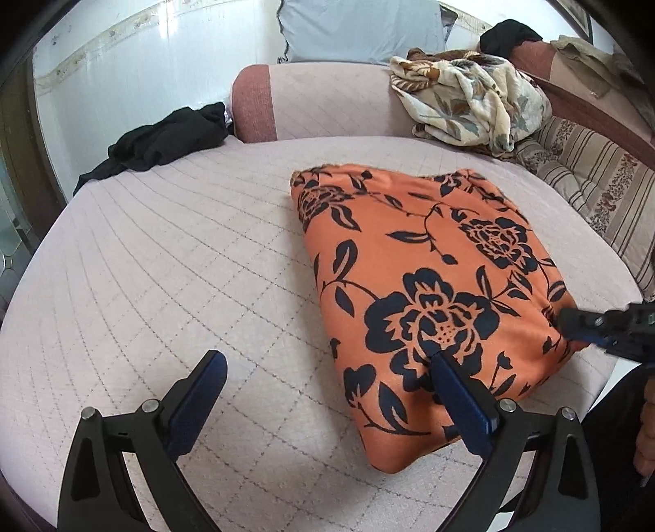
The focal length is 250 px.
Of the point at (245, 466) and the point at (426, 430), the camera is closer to the point at (426, 430).
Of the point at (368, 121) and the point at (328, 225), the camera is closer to the point at (328, 225).
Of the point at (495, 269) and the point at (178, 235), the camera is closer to the point at (495, 269).
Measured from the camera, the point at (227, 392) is 149 millimeters away.
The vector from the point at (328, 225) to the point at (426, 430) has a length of 148 millimeters.
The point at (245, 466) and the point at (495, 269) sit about 220 millimeters from each other.
